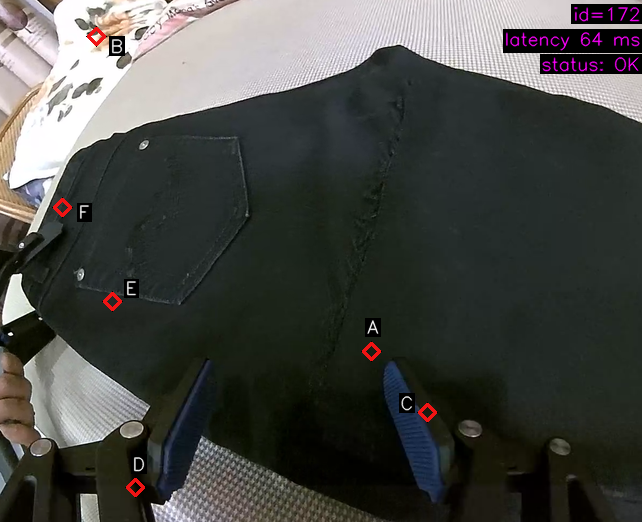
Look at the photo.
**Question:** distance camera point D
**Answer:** About 0.049 metres from the camera.

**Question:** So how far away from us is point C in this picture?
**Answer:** Roughly 0.080 metres from the viewpoint.

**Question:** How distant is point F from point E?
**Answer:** My estimate is 0.127 metres.

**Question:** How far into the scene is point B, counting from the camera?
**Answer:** That's 0.537 metres.

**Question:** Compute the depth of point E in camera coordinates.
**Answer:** Close to 0.185 metres.

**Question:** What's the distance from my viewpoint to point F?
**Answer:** 0.227 metres.

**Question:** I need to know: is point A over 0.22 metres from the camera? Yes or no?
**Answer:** no

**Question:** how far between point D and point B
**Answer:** approx 0.934 metres

